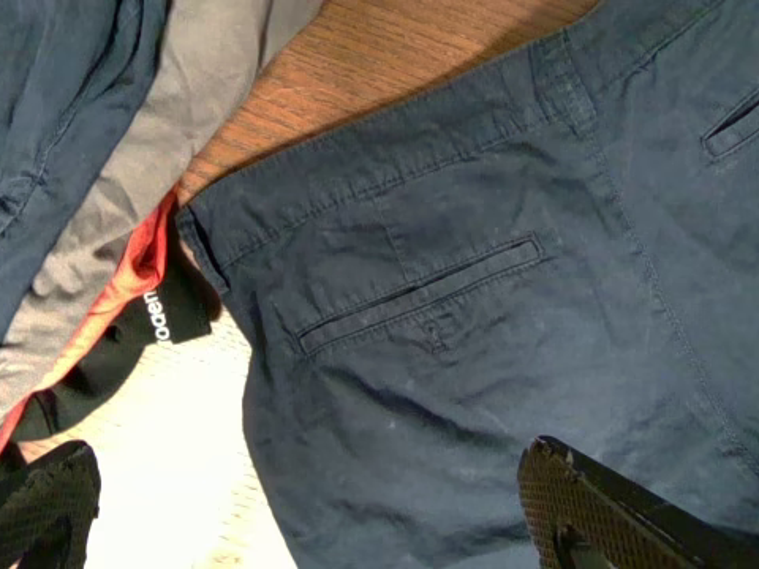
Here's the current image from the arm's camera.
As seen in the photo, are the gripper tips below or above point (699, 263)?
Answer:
below
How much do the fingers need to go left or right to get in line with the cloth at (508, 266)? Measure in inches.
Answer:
4in right
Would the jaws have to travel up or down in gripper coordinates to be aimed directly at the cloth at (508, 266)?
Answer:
down
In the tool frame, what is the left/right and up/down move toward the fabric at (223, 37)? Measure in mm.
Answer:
39mm left, then 71mm up
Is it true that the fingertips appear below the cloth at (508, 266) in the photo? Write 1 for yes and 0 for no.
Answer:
1
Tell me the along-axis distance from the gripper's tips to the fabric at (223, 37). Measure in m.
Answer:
0.18m
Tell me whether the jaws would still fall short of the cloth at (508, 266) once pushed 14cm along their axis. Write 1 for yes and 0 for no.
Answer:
1
